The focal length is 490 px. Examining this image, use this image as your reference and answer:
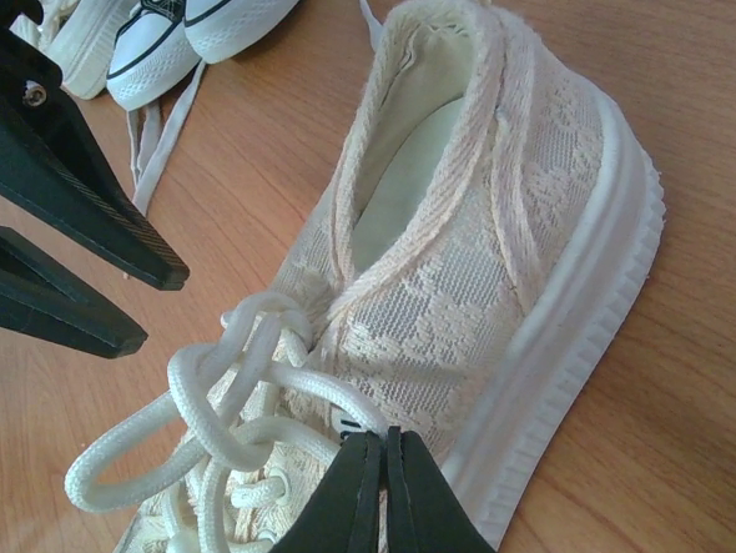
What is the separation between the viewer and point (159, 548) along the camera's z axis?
0.149 meters

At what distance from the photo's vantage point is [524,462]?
0.132 meters

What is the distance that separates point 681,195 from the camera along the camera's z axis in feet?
0.478

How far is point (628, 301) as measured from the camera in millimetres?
135

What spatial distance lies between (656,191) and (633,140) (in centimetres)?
2.2

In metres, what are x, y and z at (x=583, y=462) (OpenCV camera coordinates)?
(0.060, 0.052, 0.134)

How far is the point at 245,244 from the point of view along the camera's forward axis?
255 mm

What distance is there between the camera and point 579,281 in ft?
0.379

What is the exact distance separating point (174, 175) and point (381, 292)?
0.865 feet

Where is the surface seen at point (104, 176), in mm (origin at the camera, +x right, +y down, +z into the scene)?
(-72, -27, 134)

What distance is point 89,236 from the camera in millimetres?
105

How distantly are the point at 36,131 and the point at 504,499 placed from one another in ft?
0.532

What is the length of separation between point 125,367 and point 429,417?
225mm

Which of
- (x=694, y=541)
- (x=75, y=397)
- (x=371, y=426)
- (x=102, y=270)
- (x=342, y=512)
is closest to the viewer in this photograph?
(x=342, y=512)

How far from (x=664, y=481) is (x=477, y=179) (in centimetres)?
9.3

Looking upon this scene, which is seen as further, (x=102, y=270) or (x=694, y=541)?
(x=102, y=270)

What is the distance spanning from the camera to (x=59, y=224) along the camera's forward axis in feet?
0.340

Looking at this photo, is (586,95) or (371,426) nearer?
(371,426)

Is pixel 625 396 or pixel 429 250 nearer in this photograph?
pixel 429 250

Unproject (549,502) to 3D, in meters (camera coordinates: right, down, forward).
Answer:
(0.051, 0.064, 0.135)

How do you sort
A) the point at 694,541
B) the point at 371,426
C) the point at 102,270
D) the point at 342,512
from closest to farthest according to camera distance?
the point at 342,512, the point at 371,426, the point at 694,541, the point at 102,270

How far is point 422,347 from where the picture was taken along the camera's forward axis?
0.104 metres

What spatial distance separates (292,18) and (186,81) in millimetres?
98
